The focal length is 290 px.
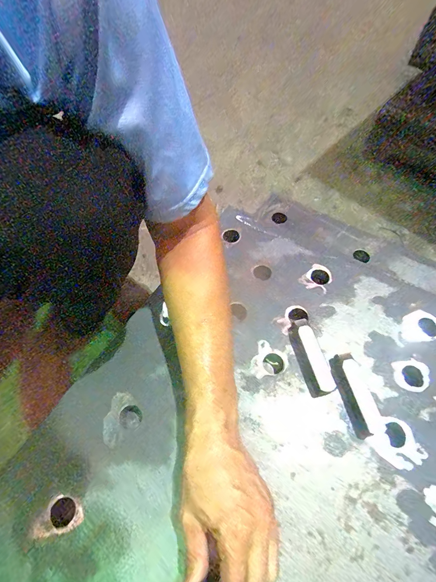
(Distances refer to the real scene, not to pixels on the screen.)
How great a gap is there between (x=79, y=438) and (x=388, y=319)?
38.0cm

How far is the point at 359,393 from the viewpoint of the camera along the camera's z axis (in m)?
0.308

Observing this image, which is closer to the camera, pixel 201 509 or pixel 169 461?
pixel 201 509

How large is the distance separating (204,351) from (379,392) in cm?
20.2

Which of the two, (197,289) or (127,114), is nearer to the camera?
(127,114)

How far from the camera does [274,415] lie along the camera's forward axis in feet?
1.033

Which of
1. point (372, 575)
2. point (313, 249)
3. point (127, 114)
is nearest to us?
point (127, 114)

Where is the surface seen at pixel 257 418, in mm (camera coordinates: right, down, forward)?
(43, 137, 314)

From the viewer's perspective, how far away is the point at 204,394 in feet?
0.891

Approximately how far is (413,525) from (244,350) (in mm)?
220

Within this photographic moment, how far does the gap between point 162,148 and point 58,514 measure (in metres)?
0.345

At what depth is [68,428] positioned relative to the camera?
0.309 metres

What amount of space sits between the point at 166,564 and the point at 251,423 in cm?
14.0

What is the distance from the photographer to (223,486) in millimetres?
232

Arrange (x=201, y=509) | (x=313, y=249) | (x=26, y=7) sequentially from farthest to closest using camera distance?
(x=313, y=249) > (x=201, y=509) > (x=26, y=7)

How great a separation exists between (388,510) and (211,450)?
0.578ft

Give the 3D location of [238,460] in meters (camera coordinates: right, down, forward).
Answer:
(0.017, 0.147, 0.253)

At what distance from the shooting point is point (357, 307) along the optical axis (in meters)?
0.368

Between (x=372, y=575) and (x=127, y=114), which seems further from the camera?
(x=372, y=575)

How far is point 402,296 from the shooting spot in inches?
14.56

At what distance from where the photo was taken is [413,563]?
0.251m

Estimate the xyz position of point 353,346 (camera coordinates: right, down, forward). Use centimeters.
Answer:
(16.0, 6.6, 34.9)

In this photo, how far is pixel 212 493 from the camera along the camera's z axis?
230mm
